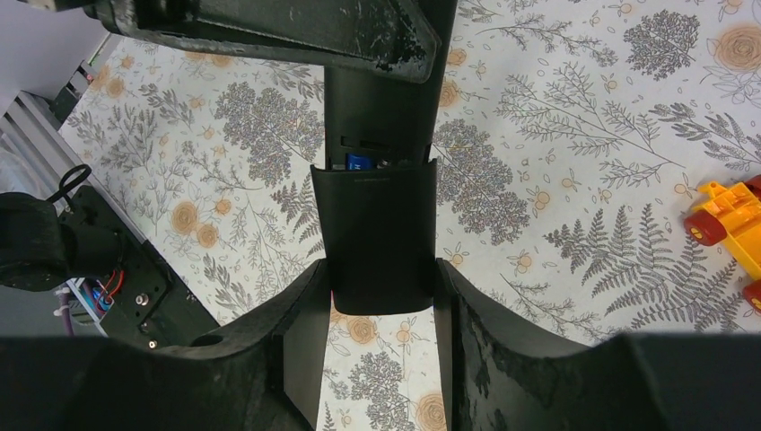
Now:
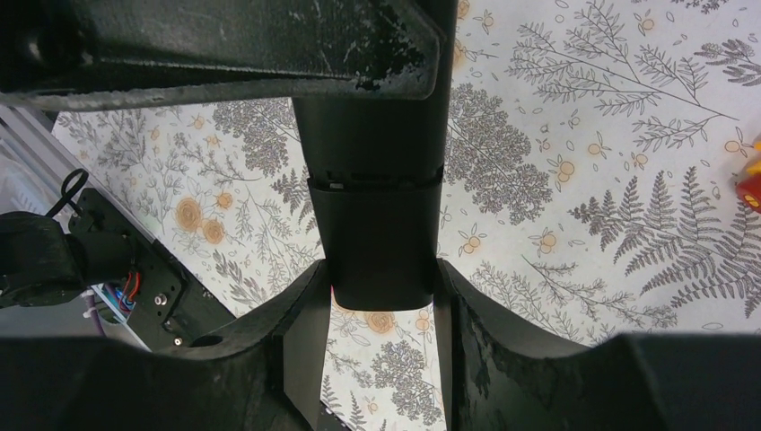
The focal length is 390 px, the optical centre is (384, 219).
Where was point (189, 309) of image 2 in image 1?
[169, 312]
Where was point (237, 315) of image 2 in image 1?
[221, 319]
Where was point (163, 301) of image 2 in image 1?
[145, 301]
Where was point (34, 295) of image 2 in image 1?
[20, 275]
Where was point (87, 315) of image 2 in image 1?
[58, 313]
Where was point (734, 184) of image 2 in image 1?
[682, 220]
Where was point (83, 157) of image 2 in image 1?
[86, 156]
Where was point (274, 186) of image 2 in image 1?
[273, 196]
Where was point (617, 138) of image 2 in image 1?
[587, 175]
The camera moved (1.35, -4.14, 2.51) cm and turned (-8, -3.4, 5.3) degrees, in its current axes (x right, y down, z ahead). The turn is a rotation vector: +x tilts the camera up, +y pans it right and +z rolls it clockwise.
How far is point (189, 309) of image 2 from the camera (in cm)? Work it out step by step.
Same point in image 1: (169, 312)
Lens distortion: small
Corrected for the turn = (169, 312) rotated by (8, 3.4, -5.3) degrees = (210, 271)
Shift in y = 271 - 309 = -38 px
Pixels from centre = 271 - 219 = 52 px
Depth = (focal length * move down - pixels from centre * move ahead) / shift = (390 * (-4.14) - 52 * 2.51) / (-38) = (-1614.6 - 130.52) / (-38) = -1745.12 / (-38) = 45.9 cm
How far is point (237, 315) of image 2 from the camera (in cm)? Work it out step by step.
Same point in image 1: (221, 319)
Lens distortion: small
Corrected for the turn = (221, 319) rotated by (8, 3.4, -5.3) degrees = (258, 274)
Shift in y = 274 - 315 = -41 px
Pixels from centre = 274 - 219 = 55 px
Depth = (focal length * move down - pixels from centre * move ahead) / shift = (390 * (-4.14) - 55 * 2.51) / (-41) = (-1614.6 - 138.05) / (-41) = -1752.65 / (-41) = 42.7 cm
